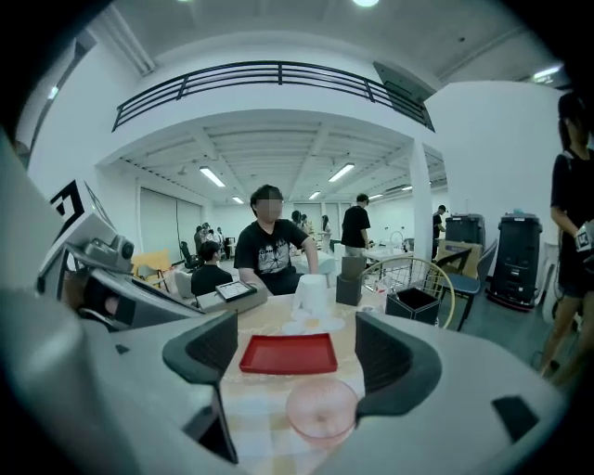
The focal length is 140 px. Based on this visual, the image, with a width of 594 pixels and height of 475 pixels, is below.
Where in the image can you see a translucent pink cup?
(320, 409)

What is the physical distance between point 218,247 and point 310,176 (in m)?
3.506

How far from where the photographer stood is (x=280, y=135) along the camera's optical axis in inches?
80.29

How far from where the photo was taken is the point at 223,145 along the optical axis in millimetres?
2043

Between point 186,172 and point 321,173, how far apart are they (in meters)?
3.310

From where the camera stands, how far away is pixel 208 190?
409.6 cm

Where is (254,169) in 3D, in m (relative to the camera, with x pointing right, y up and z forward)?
(-1.051, 1.789, 3.154)

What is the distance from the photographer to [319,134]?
74.75 inches

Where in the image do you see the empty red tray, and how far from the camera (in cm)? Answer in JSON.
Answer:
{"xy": [289, 354], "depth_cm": 26.1}

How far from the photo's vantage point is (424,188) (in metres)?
1.702

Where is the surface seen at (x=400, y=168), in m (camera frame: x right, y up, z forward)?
(2.798, 2.000, 3.055)

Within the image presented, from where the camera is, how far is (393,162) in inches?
108.31

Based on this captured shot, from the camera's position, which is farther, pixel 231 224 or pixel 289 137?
pixel 231 224

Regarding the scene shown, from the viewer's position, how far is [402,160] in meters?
2.644

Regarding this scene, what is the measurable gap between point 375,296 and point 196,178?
4.430 metres

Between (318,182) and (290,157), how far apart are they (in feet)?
5.762

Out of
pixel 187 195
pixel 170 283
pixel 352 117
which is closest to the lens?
pixel 352 117

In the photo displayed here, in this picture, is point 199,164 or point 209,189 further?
point 209,189

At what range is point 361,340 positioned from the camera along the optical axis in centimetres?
7.2
